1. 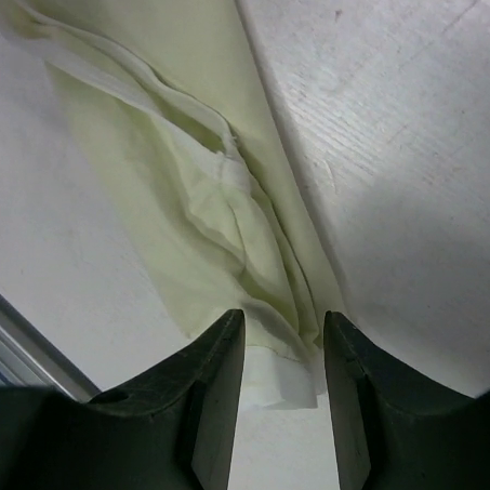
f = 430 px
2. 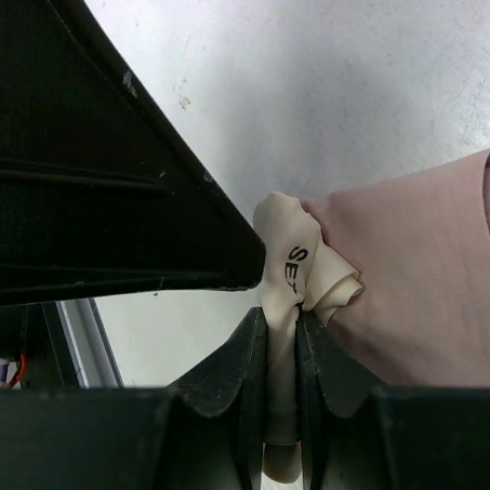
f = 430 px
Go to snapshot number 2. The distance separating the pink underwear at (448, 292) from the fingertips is 2.3 inches.
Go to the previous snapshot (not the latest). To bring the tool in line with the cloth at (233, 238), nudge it left.
